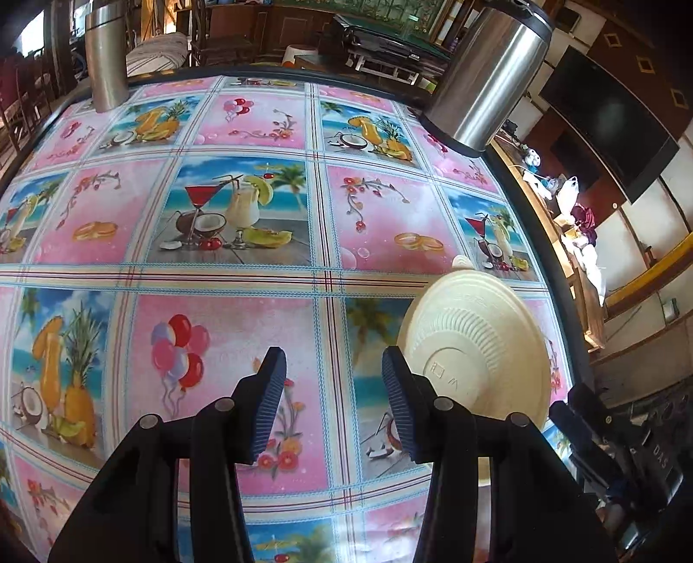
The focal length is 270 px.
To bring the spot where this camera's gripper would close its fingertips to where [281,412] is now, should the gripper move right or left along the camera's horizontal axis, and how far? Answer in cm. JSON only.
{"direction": "left", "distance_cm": 3.0}

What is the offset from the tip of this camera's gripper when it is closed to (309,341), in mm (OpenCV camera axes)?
(-14, 2, 37)

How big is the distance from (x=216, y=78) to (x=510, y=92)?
45.3 centimetres

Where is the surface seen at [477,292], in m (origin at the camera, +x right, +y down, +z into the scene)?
(0.107, 0.007, 0.176)

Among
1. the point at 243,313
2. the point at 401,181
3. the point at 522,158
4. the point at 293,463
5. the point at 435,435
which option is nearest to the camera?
the point at 435,435

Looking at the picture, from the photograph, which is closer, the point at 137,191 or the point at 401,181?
the point at 137,191

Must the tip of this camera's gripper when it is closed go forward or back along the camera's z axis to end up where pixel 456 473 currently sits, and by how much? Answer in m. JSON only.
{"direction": "back", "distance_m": 0.084}

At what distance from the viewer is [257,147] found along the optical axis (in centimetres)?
24.1

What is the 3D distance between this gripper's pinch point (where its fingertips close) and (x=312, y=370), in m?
0.037

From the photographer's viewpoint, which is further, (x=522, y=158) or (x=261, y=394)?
(x=522, y=158)

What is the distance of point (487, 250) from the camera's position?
26.0 cm

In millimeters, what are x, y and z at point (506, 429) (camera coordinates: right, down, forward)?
(56, 46, 62)

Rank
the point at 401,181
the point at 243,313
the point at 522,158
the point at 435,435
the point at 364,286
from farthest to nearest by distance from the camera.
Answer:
the point at 522,158 > the point at 401,181 > the point at 364,286 > the point at 243,313 > the point at 435,435

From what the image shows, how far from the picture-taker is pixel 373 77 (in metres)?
1.418

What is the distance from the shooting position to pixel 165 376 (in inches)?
5.20

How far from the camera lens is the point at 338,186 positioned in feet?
0.793

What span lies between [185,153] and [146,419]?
249mm

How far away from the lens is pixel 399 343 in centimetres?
13.4

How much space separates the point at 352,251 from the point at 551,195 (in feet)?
6.937

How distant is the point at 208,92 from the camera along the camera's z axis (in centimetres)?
27.9

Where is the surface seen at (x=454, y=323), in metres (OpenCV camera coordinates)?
(0.097, 0.032, 0.195)

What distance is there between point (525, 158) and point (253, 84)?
2.240 m

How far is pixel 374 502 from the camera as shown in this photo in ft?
0.422

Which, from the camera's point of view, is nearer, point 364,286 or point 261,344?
point 261,344

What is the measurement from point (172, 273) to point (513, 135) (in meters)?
2.778

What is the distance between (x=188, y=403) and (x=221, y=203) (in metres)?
0.153

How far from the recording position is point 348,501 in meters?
0.126
